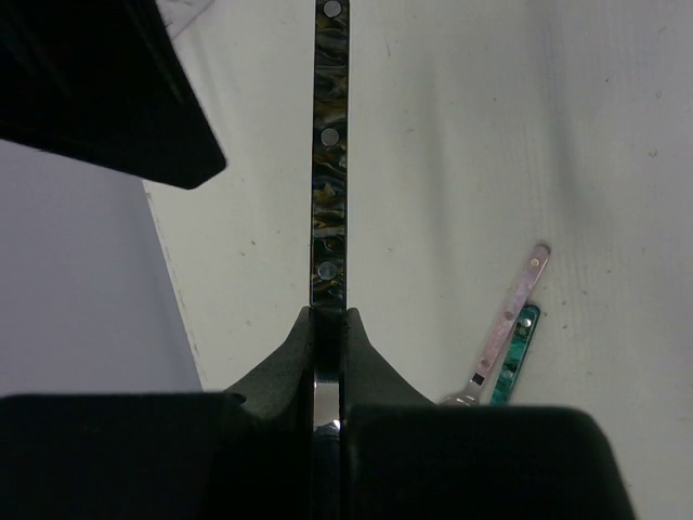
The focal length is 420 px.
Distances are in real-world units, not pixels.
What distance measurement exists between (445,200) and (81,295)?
19.96 inches

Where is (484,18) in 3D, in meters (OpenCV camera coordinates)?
(0.087, -0.162, 0.277)

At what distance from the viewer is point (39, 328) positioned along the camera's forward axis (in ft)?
1.730

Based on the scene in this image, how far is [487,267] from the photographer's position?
12.68 inches

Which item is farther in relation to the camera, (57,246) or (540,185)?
(57,246)

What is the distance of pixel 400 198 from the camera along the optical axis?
1.155 feet

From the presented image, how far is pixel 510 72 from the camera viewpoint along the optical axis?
0.276m

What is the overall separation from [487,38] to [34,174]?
55.9 centimetres

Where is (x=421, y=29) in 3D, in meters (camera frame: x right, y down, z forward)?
(0.050, -0.169, 0.304)

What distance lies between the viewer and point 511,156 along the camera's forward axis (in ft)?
0.952

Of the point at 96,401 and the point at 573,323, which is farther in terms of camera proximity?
the point at 573,323

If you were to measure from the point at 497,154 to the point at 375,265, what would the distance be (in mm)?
146

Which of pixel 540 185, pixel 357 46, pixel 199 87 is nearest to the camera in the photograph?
pixel 540 185

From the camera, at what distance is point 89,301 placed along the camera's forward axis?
0.573 meters

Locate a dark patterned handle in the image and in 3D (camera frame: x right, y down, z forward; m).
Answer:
(329, 163), at (-0.008, -0.033, 0.141)

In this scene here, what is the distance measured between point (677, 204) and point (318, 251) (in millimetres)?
227

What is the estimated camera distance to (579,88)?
0.256 m

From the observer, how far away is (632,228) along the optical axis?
259mm
